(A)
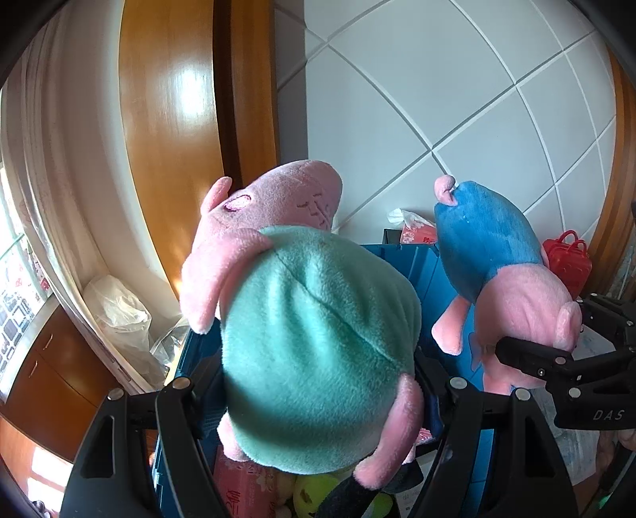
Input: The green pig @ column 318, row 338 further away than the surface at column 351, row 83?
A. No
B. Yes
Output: A
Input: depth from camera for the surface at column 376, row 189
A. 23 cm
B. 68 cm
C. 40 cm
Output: B
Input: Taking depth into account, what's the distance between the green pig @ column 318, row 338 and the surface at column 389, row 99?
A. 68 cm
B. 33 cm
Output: A
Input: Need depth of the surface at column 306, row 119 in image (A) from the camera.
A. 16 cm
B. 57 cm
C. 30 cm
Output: B
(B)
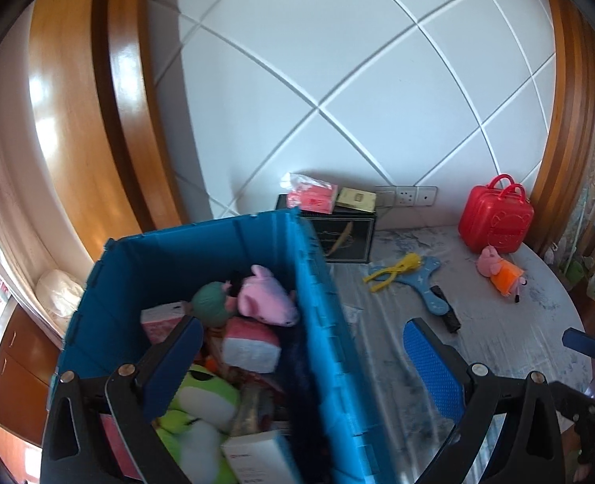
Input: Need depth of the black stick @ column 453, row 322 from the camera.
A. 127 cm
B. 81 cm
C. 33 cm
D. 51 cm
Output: D
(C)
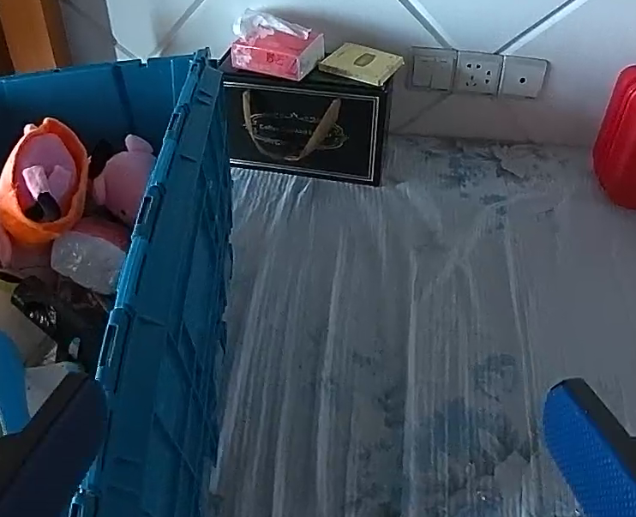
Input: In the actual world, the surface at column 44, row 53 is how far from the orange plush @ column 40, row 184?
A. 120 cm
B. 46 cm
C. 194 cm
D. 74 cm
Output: B
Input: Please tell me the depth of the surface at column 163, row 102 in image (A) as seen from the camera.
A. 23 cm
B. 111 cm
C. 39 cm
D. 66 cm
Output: C
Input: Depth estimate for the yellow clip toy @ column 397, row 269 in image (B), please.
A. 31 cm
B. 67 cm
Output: B
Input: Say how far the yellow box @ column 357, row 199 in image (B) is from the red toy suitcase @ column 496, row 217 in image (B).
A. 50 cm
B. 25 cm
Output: A
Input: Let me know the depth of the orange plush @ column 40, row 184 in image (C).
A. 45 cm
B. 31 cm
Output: A
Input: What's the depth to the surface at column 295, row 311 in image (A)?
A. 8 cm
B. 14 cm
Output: A
